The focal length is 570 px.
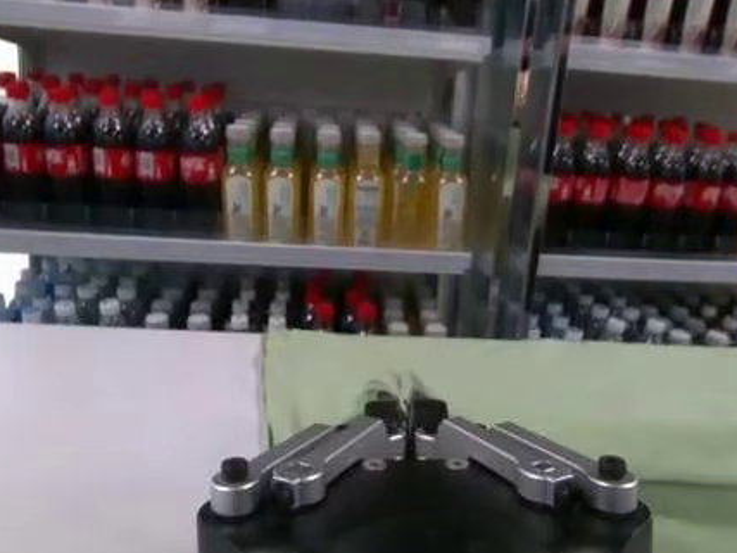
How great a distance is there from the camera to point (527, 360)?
439 millimetres

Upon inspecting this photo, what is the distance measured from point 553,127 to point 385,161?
29.8 centimetres

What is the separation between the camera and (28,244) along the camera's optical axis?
36.69 inches

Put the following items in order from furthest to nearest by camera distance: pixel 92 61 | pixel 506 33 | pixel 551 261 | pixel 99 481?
1. pixel 92 61
2. pixel 551 261
3. pixel 506 33
4. pixel 99 481

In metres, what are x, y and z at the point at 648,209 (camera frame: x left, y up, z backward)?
(-0.511, 0.121, -1.033)

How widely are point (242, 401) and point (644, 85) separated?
49.88 inches

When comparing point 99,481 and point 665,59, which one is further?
point 665,59

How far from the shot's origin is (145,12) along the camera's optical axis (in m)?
0.87

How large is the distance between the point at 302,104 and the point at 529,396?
3.292ft

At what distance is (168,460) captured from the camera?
30.3 cm

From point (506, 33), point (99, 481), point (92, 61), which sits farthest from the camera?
point (92, 61)

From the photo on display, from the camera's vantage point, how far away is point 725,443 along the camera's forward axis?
35.4 cm

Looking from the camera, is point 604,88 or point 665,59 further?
point 604,88

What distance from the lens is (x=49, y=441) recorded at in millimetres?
309

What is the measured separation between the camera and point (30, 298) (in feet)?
3.56

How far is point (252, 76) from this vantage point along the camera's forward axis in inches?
47.67

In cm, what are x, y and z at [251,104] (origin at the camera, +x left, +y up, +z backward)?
(25.4, 37.1, -122.9)

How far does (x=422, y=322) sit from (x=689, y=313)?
0.61 meters

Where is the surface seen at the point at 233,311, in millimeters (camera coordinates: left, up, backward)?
(253, -66, -1073)

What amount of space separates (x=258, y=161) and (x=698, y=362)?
73.3 centimetres

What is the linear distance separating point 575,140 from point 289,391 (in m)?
0.83

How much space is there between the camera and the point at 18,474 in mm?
283

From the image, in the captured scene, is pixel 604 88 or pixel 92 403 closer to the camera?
pixel 92 403
